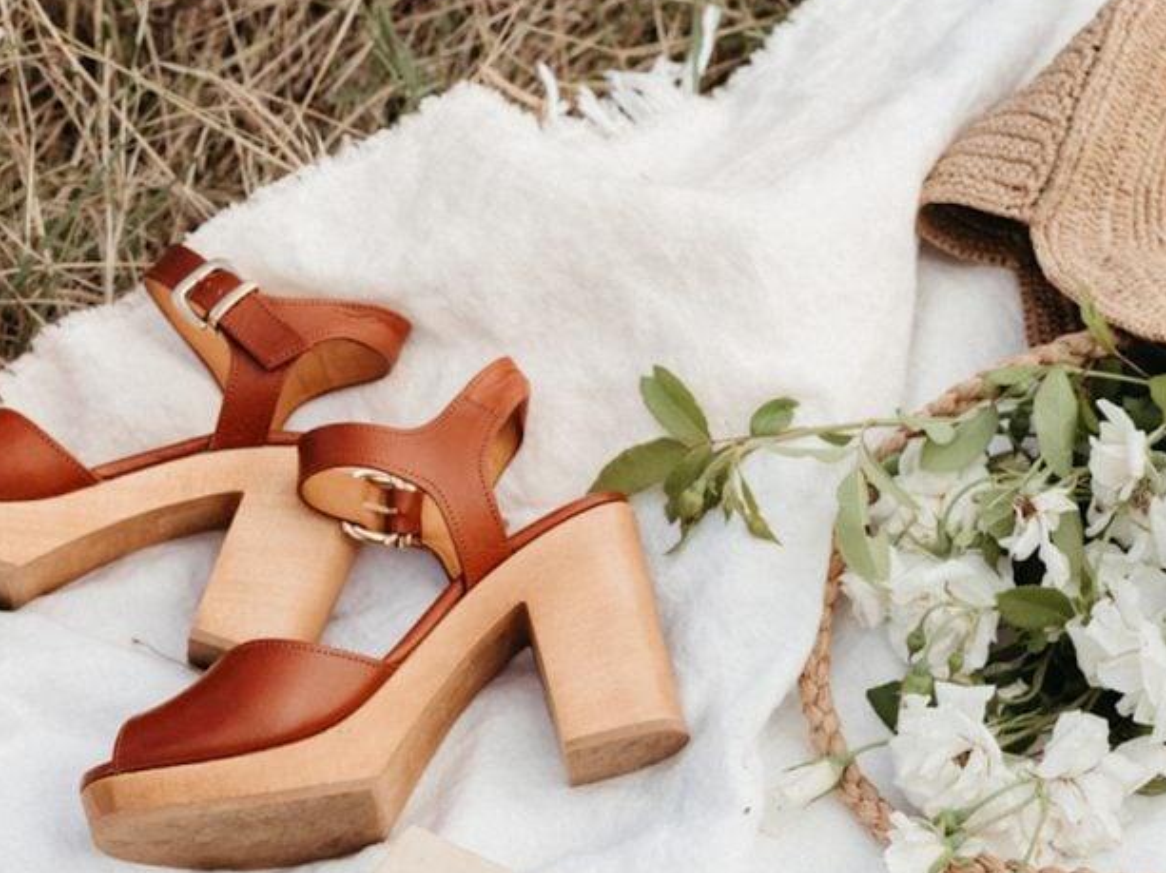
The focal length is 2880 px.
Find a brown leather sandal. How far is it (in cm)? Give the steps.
Pixel: (388, 714)
Endpoints: (103, 849), (630, 506)
Size in pixels = √((630 - 103)² + (849 - 506)²) = 629 px
True size ≈ 20.3 cm
Distance = focal length · true size / size in pixels = 2880 · 20.3 / 629 = 92.9 cm
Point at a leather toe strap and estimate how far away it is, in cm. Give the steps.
Pixel: (250, 704)
Endpoints: (101, 771), (381, 660)
Size in pixels = √((381 - 101)² + (771 - 660)²) = 301 px
True size ≈ 9.5 cm
Distance = focal length · true size / size in pixels = 2880 · 9.5 / 301 = 90.9 cm
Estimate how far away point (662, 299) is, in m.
1.01
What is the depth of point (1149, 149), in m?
1.02
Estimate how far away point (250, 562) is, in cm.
98.2
